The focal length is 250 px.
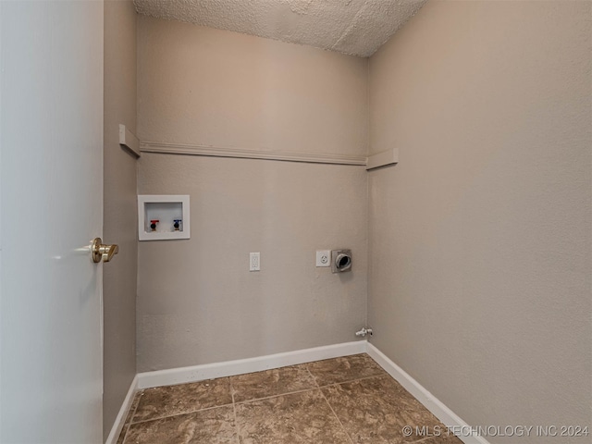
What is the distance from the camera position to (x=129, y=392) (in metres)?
1.43

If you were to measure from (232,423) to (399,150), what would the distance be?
6.31 feet

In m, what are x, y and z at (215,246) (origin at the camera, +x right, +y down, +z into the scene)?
(-0.55, 0.17, 1.71)

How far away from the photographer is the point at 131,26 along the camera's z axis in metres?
1.45

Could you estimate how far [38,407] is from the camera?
48 centimetres

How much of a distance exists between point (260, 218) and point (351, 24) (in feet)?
4.77

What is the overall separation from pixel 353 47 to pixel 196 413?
2.67 m

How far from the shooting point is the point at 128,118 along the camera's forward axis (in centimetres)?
139

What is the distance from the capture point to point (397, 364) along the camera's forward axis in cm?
171

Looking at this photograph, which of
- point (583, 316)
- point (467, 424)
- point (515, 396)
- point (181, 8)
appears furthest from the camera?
point (181, 8)

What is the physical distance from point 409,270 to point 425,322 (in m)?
0.31

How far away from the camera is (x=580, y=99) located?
0.85 m

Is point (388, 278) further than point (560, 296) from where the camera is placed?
Yes

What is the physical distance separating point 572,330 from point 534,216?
1.37 feet

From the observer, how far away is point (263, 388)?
1609 millimetres

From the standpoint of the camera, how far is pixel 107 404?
1133 millimetres

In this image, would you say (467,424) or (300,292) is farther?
(300,292)

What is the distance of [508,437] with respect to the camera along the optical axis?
1.06 metres

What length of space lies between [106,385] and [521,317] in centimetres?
181

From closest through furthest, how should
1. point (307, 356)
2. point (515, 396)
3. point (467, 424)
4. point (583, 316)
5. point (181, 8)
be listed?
point (583, 316) → point (515, 396) → point (467, 424) → point (181, 8) → point (307, 356)

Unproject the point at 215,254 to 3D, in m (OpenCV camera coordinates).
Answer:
(-0.55, 0.23, 1.71)

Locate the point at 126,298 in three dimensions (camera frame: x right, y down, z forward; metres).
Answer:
(-0.95, 0.43, 1.39)

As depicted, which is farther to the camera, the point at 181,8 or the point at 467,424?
the point at 181,8
